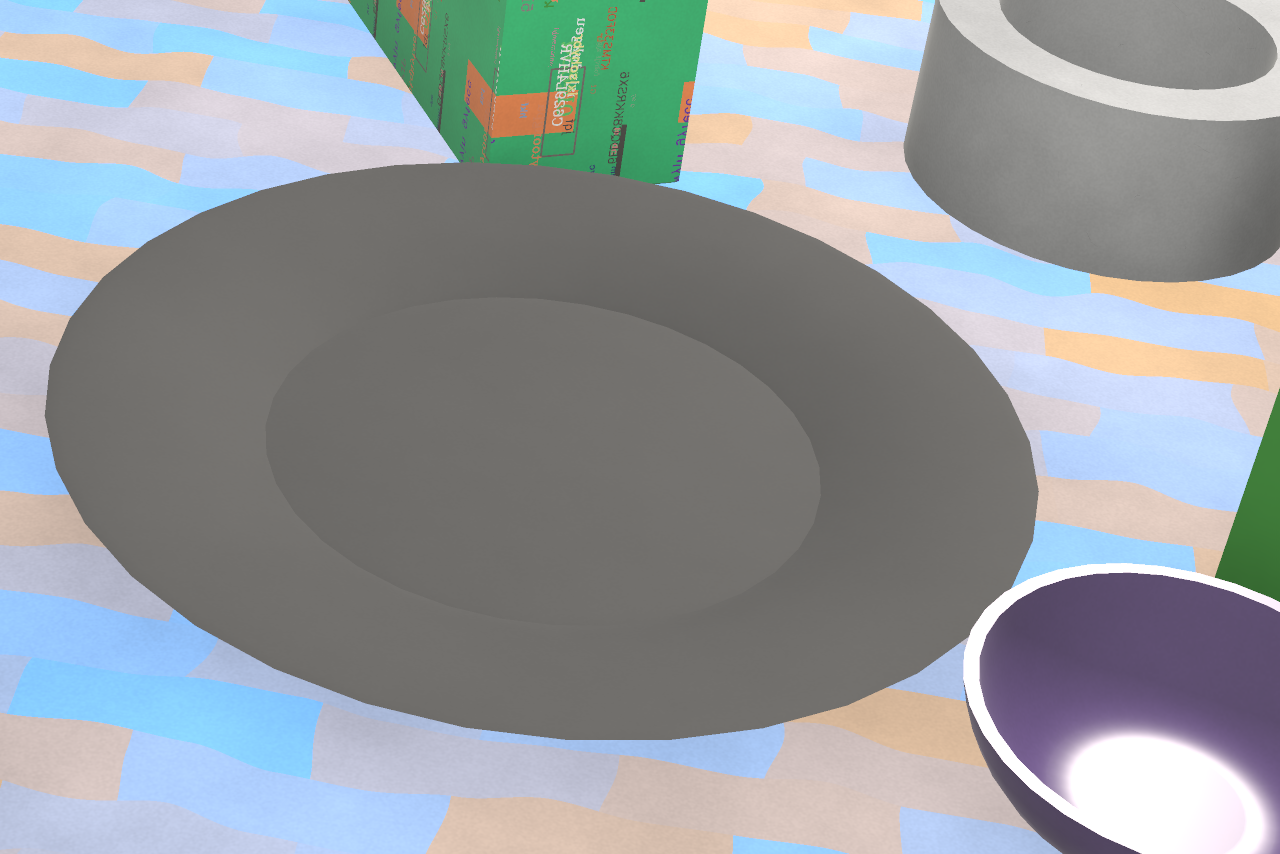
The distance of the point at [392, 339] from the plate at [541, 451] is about 52 millimeters.
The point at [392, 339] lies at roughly 552 millimeters from the camera.
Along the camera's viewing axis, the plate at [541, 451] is 523 millimeters out.
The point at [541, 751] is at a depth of 451 millimeters.
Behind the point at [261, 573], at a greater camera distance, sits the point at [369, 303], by 96 millimeters.
